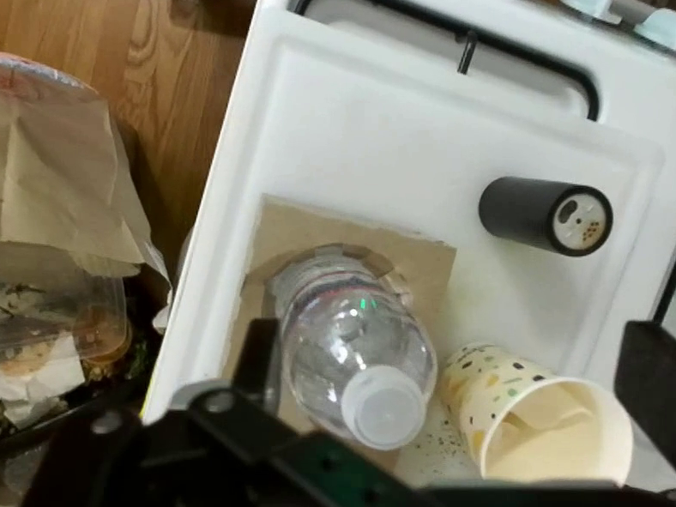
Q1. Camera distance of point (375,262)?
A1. It's roughly 339 mm from the lens.

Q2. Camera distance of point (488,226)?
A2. It's roughly 417 mm from the lens.

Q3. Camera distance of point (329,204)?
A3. It's roughly 405 mm from the lens.

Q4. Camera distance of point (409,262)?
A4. It's roughly 338 mm from the lens.

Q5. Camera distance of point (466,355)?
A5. It's roughly 416 mm from the lens.

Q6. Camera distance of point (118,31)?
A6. It's roughly 1274 mm from the lens.

